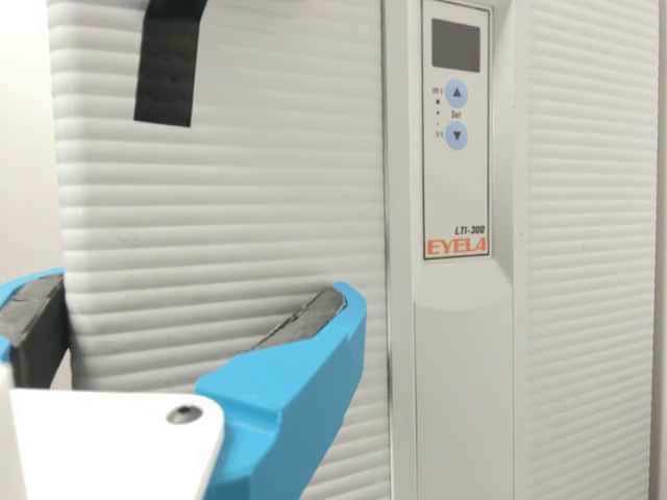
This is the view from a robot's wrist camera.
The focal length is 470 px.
| pixel (423,407) depth estimate | 6 inches. |
| measured depth of pixel (491,349) | 7 inches. |
| can see the door | Yep. |
